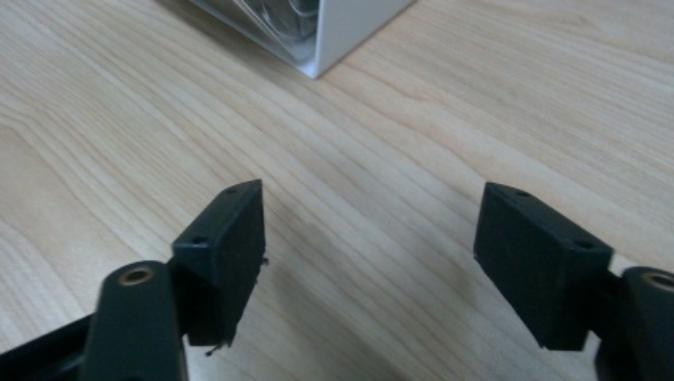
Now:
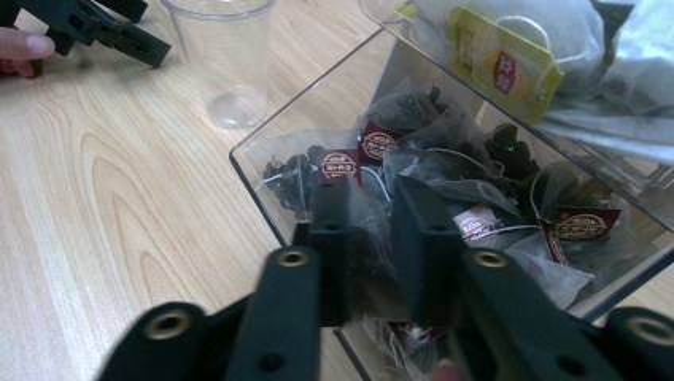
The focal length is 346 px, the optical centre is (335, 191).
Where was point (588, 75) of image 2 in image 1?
moved
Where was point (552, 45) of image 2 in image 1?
out of view
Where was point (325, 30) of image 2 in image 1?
out of view
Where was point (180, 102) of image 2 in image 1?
out of view
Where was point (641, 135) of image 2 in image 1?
out of view
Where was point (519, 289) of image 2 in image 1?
on the gripper
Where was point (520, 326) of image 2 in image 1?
on the gripper
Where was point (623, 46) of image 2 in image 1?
out of view
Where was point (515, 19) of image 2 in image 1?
out of view
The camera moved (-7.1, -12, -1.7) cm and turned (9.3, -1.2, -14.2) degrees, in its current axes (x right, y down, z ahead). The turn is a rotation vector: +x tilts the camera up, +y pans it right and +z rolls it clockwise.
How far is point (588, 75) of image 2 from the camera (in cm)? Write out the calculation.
Same point in image 1: it moved, so can't triangulate
Depth ≈ 7.2 cm
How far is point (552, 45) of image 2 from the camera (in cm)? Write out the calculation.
Same point in image 1: out of view, so can't triangulate
Depth ≈ 7.3 cm
